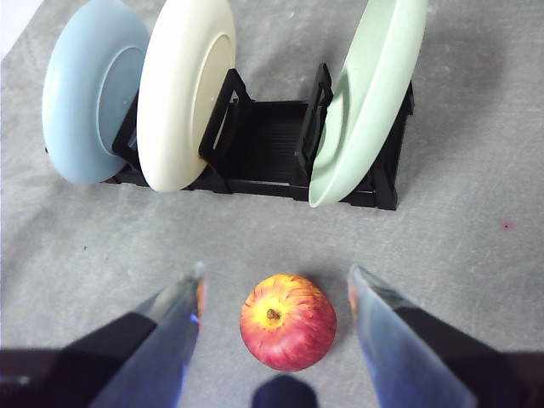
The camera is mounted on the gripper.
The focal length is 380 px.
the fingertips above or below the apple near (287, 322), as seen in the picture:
above
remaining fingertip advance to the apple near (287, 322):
10.9 cm
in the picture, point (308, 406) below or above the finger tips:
below
